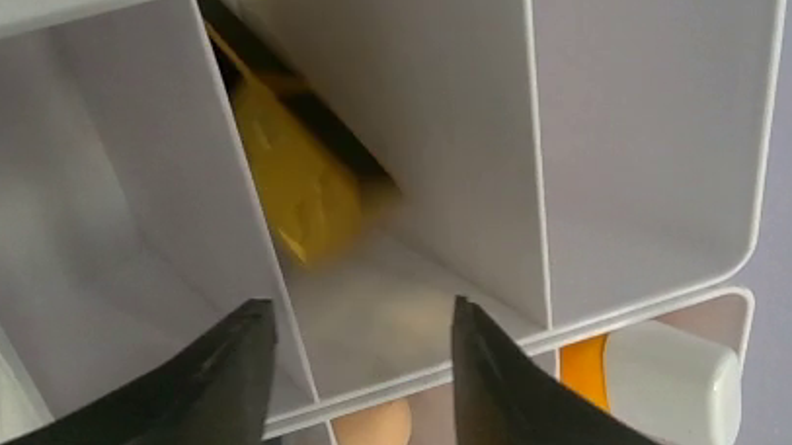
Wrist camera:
(1) In gripper-forward terms, how far away is the box at pixel (656,43) from the tips, in inches?
Solution: Close to 2.2 inches.
(2) side-to-side offset of the box at pixel (656,43) from fingertips
In inches, please.
Solution: Best guess: 2.5 inches right.
